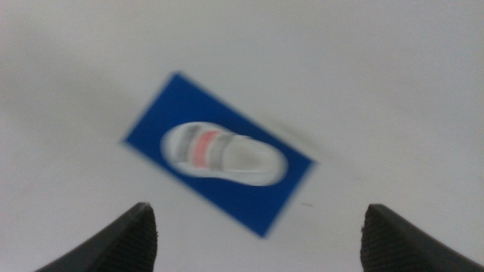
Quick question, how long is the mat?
Approx. 19.1 cm.

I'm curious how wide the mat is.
Approx. 10.0 cm.

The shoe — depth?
Approx. 35.8 cm.

